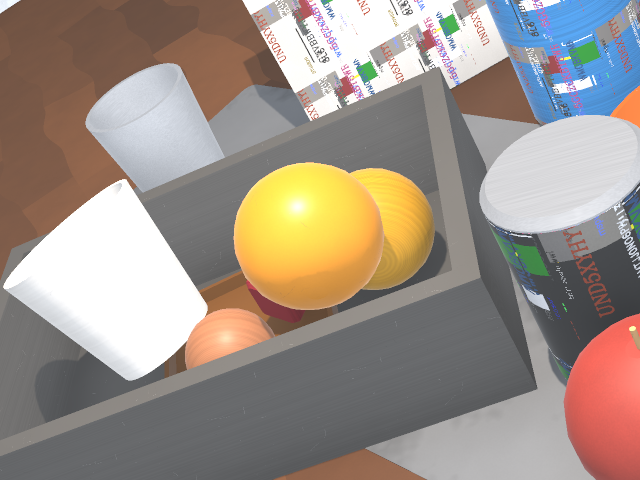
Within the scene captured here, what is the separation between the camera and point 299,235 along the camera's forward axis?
20.97 inches

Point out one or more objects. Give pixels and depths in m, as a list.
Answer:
- can [570,226]: 0.445 m

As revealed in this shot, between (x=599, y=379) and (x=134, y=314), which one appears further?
(x=134, y=314)

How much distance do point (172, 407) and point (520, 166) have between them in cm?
20.1

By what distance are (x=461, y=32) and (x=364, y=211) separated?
0.264 metres

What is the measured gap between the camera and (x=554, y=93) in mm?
656

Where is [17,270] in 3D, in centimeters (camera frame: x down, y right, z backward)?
(1.7, -16.7, -62.2)

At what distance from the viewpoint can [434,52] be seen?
768 millimetres

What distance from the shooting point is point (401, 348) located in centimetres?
52.0

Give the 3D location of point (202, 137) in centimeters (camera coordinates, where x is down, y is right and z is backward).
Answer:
(-6.7, -7.6, -73.2)

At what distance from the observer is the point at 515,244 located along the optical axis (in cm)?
46.6

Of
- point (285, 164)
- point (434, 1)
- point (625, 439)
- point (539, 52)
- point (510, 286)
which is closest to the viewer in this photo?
point (625, 439)

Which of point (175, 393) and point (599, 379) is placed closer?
point (599, 379)

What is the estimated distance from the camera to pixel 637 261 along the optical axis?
45.9 cm

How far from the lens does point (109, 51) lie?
1.161 metres

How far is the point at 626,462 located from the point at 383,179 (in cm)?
23.9

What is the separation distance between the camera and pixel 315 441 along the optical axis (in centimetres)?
55.6

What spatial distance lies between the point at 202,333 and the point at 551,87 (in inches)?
9.79
